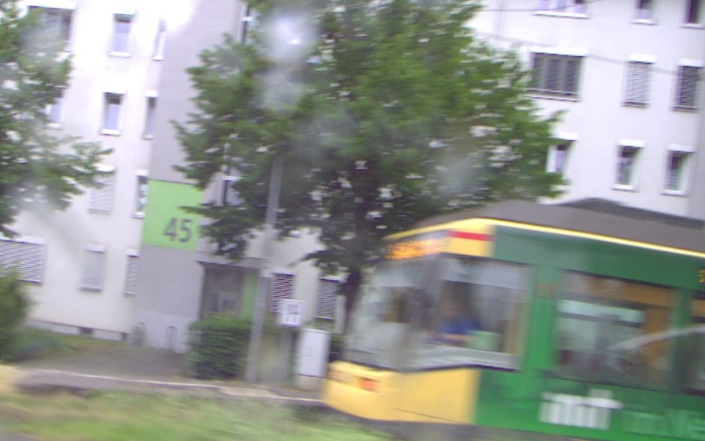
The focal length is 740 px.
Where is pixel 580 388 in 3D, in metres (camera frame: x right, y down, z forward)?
(2.69, 1.96, 9.31)

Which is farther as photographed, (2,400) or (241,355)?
(241,355)

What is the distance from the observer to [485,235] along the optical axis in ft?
30.5

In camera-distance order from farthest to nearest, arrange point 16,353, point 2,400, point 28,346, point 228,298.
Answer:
point 228,298 > point 28,346 > point 16,353 > point 2,400

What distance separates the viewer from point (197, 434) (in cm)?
685

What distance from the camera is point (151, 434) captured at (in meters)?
7.05

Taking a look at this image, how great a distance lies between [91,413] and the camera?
28.7ft

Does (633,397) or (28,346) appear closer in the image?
(633,397)

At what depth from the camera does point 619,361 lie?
9702mm

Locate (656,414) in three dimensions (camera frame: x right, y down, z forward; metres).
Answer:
(3.68, 2.33, 9.67)

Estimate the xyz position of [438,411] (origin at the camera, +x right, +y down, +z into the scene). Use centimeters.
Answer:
(101, 218, 892)

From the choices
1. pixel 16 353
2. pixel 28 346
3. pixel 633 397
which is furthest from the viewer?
pixel 28 346

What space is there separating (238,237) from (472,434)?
9.36 meters

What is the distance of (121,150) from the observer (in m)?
25.2

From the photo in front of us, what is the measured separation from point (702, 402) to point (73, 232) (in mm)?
20375

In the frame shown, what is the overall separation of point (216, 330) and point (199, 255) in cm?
621

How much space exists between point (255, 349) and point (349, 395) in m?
5.10

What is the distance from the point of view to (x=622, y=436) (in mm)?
9482

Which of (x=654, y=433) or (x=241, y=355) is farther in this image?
(x=241, y=355)

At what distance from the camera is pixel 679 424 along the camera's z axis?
9.79 m

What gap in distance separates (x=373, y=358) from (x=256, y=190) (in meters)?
6.60

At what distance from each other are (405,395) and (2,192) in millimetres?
12211

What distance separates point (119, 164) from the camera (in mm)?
25112
